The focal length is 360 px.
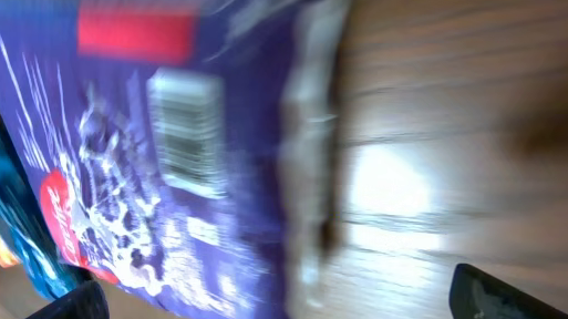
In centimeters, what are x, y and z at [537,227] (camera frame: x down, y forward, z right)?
(2.2, 11.9, 8.2)

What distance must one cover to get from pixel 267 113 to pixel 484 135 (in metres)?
0.069

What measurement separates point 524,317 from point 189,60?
0.090 metres

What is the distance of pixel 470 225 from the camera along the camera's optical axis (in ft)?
0.422

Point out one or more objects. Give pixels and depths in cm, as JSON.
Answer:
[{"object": "white barcode", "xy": [188, 127], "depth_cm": 9.7}, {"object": "purple package", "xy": [138, 172], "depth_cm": 11.2}]

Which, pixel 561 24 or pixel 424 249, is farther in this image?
pixel 424 249

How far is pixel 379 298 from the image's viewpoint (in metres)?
0.163

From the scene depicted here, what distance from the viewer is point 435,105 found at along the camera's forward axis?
0.383 feet

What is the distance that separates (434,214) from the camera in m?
0.133

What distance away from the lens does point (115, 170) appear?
117 millimetres

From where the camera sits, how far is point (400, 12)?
11.0 cm

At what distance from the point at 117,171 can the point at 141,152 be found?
0.052 feet

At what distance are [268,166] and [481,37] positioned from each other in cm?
7.0

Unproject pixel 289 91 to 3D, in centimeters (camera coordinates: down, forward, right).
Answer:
(-1.8, 9.8, 0.1)

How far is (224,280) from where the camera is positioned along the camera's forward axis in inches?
4.78

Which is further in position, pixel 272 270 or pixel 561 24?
pixel 272 270

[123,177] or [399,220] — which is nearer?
[123,177]

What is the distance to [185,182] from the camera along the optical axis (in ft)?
0.350
